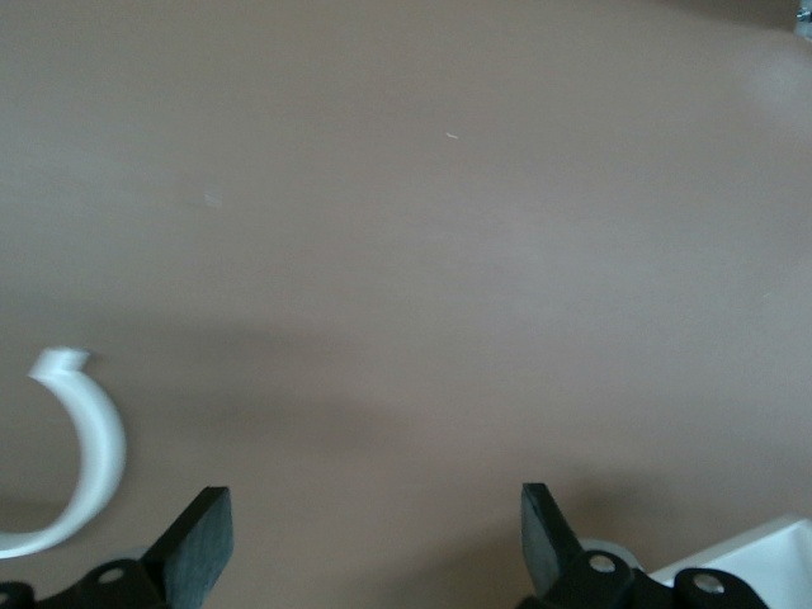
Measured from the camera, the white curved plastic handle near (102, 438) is 40.2 centimetres away.
